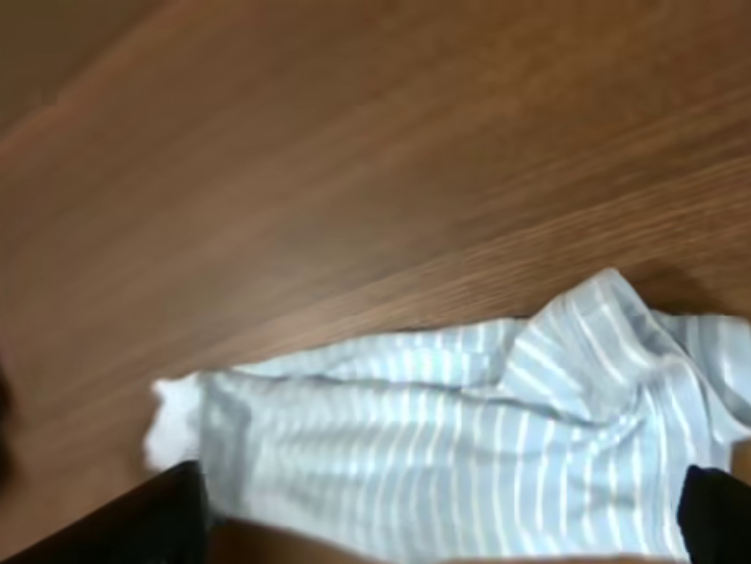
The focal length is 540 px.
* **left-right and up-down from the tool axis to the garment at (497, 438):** 1.7 cm to the right, 8.3 cm down
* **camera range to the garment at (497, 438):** 23.3 cm
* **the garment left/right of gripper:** right
